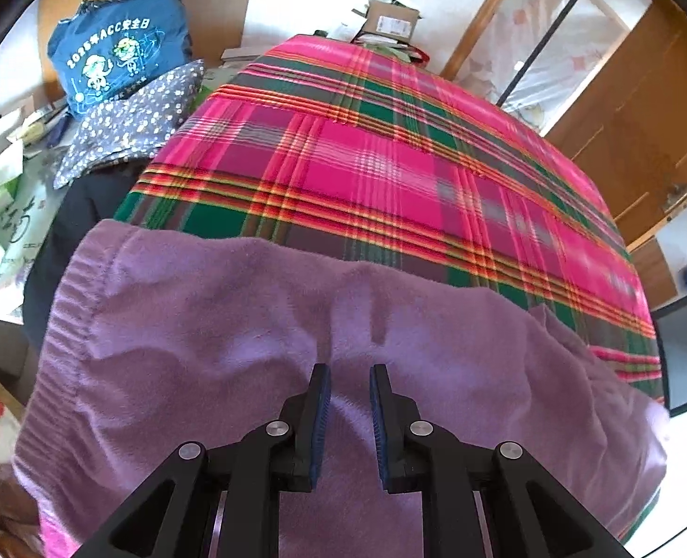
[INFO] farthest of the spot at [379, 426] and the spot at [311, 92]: spot at [311, 92]
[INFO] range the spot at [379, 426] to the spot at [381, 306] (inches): 2.5
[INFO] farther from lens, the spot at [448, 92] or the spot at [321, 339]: spot at [448, 92]
